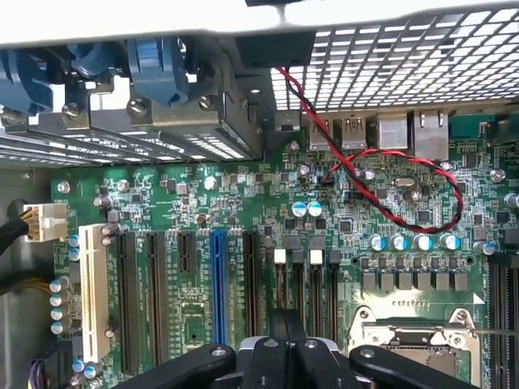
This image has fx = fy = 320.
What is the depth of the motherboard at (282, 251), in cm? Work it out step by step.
True span ≈ 27.2 cm
Edge pixels: (54, 252), (490, 251)
Span in the image = √((490 - 54)² + (252 - 251)²) = 436 px
Distance from the camera = focal length × true span / span in the image = 320 × 27.2 / 436 = 20.0 cm
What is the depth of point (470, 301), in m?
0.19
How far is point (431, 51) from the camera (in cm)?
9.4
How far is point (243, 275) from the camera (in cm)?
20.2
